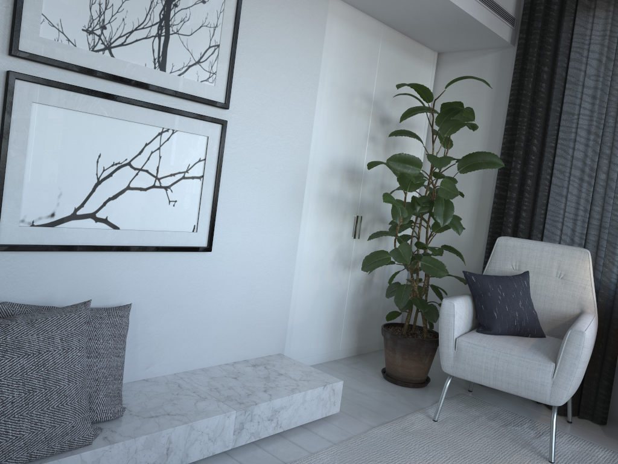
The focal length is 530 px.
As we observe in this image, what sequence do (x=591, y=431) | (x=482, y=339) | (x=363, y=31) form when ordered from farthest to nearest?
(x=363, y=31) → (x=591, y=431) → (x=482, y=339)

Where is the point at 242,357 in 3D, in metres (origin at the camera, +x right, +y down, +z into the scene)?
(-0.29, 0.64, 2.34)

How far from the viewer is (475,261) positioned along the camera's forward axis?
123 inches

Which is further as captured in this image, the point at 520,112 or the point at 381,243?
the point at 381,243

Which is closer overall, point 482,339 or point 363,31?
point 482,339

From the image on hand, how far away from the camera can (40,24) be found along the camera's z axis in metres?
1.57

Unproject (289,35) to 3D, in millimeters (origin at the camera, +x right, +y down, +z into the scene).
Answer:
(-82, -758, 2316)

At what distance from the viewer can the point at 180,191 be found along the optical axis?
6.53 feet

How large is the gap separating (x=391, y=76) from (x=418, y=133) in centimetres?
45

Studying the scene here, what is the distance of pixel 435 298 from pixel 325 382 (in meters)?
1.31

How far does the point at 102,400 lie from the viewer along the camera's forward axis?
1600 mm

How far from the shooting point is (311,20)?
2.40 meters

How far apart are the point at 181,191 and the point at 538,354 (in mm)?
1549

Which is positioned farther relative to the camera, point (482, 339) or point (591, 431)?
point (591, 431)

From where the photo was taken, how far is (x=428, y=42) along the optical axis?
3184 millimetres

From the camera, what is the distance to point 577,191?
2649 mm

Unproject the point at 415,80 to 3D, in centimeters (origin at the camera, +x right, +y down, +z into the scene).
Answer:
(64, -79, 324)

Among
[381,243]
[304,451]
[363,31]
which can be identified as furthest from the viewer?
[381,243]

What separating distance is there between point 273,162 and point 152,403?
1.08 metres

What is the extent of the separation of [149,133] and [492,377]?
166cm

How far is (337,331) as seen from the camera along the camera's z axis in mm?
2973

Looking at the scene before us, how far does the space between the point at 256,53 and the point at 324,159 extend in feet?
2.36

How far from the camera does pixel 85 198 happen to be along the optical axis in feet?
5.68
